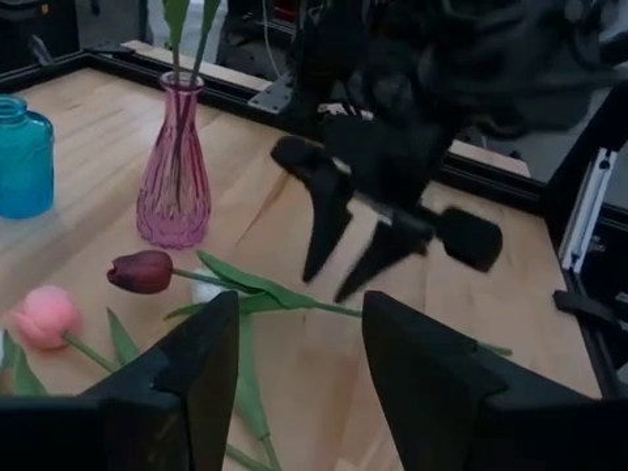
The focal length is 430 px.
The maroon tulip at pixel <139, 274> — how wide is it in reality?
It measures about 3.1 cm.
Please, the length of the maroon tulip at pixel <139, 274>?
It comes to about 4.7 cm.
how far between the pink tulip at pixel <49, 318> and the maroon tulip at pixel <139, 274>
approx 6.6 cm
